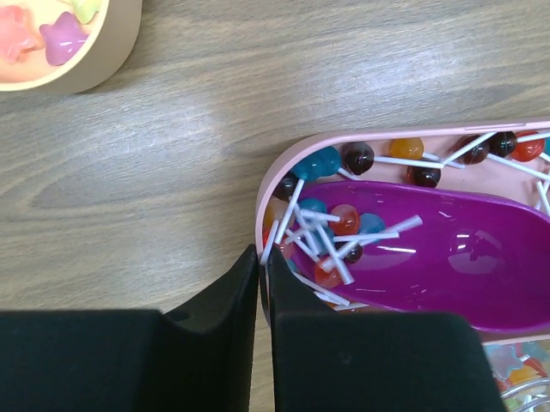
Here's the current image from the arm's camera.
To grasp the long pink tray at <491, 178>, the jaws have to slide right.
Along where the gripper points, the separation between its tips and the long pink tray at <491, 178> is 4.2 centimetres.
The off-center distance of the purple scoop at <474, 263> from the gripper centerline is 10.0 centimetres right.
